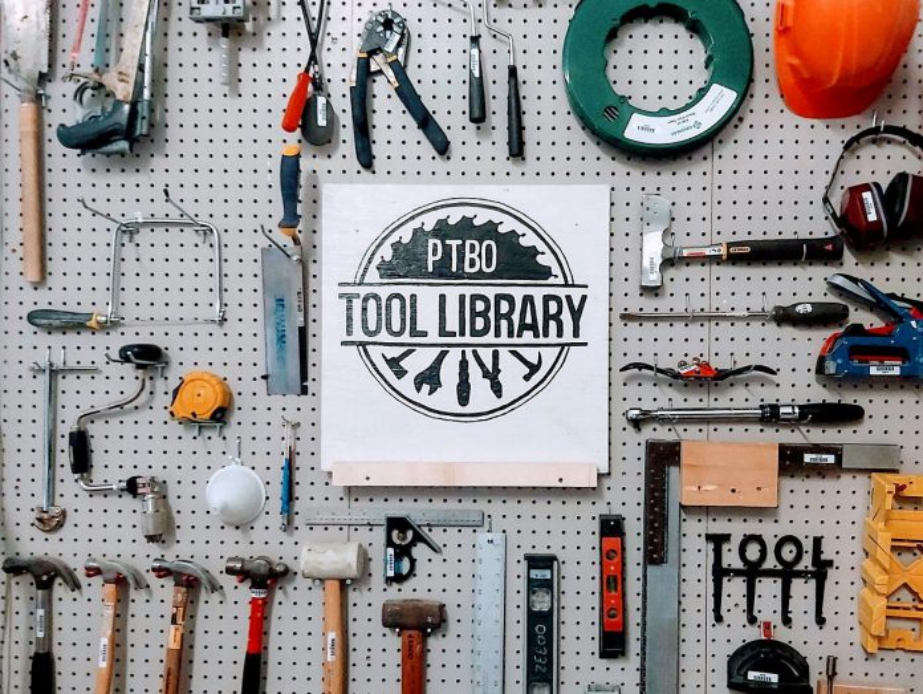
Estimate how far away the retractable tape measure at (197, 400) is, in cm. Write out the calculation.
Opposite edges: (171, 399), (233, 399)
Actual size across the view ≈ 12.2 cm
Size in the image = 233 − 171 = 62 px
Focal length ≈ 670 px
Distance from the camera = focal length × actual size / size in the image = 670 × 12.2 / 62 = 131.8 cm
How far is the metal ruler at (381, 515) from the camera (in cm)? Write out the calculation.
Opposite edges: (300, 514), (486, 518)
Actual size across the view ≈ 37.7 cm
Size in the image = √((486 − 300)² + (518 − 514)²) = 186 px
Distance from the camera = focal length × actual size / size in the image = 670 × 37.7 / 186 = 135.8 cm
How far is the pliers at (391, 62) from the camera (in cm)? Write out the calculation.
Opposite edges: (390, 9), (364, 169)
Actual size across the view ≈ 31.6 cm
Size in the image = √((390 − 364)² + (169 − 9)²) = 162 px
Distance from the camera = focal length × actual size / size in the image = 670 × 31.6 / 162 = 130.7 cm
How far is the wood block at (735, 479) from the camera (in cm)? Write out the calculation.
Opposite edges: (679, 474), (778, 476)
Actual size across the view ≈ 19.4 cm
Size in the image = √((778 − 679)² + (476 − 474)²) = 99 px
Distance from the camera = focal length × actual size / size in the image = 670 × 19.4 / 99 = 131.3 cm
